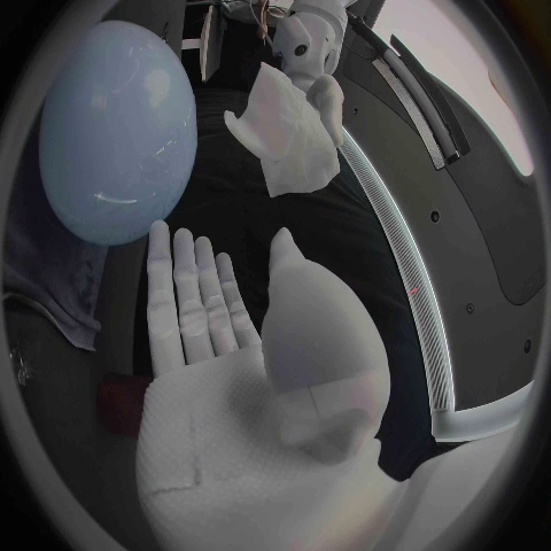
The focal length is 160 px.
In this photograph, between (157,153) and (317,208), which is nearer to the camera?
(157,153)

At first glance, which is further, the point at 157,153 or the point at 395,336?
the point at 395,336

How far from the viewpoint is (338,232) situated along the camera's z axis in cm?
95.1

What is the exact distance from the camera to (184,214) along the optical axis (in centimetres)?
66.2

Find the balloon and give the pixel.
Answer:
(113,131)

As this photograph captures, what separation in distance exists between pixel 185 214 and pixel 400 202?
1583 millimetres

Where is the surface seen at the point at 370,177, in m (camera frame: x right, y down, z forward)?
(0.976, -0.775, 1.228)

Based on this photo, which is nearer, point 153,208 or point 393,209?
point 153,208

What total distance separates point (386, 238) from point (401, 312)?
1.813 feet

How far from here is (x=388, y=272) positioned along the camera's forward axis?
1.00 m

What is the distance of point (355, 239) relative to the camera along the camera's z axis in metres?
0.99

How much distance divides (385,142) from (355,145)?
36.0 centimetres

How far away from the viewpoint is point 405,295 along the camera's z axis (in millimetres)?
981

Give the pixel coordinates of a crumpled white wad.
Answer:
(287, 142)

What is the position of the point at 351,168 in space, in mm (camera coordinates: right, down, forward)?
(882, -942, 1408)

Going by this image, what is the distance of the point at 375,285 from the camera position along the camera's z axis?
908 mm

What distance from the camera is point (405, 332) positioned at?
85.6cm

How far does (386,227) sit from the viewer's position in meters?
1.14

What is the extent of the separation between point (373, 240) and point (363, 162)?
29.56 inches
